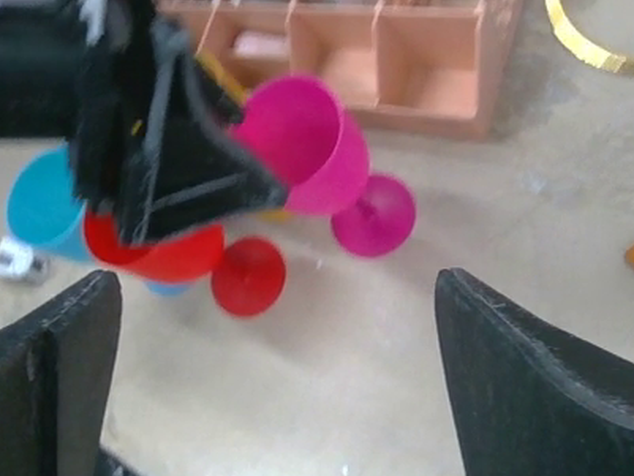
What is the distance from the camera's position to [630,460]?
0.229 ft

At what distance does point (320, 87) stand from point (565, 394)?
37.4 centimetres

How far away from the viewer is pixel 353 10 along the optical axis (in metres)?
0.54

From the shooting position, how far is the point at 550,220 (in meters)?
0.52

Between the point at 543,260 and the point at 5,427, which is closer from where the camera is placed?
the point at 5,427

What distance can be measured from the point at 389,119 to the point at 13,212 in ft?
1.02

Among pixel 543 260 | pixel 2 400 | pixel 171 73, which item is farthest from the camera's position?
pixel 543 260

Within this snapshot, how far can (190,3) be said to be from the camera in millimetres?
621

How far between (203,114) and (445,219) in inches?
12.74

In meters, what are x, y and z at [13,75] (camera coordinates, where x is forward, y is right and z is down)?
(0.248, -0.113, -0.061)

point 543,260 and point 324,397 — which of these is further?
point 324,397

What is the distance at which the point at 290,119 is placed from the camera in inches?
18.97

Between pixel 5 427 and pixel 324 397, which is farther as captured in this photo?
pixel 324 397

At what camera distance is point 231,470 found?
1.839ft

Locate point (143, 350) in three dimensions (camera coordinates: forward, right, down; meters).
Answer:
(0.632, -0.162, 0.103)

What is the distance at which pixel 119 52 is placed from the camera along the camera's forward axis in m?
0.25

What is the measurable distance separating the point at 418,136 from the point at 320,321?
17.5 centimetres

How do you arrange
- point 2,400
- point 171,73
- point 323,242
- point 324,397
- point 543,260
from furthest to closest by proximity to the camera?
1. point 323,242
2. point 324,397
3. point 543,260
4. point 171,73
5. point 2,400

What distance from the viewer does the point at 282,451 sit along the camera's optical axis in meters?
0.55

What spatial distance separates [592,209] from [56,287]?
0.51m

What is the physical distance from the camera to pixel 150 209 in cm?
28.0

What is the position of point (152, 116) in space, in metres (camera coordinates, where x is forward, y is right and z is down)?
(0.252, -0.061, -0.045)

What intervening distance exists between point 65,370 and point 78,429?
14 mm
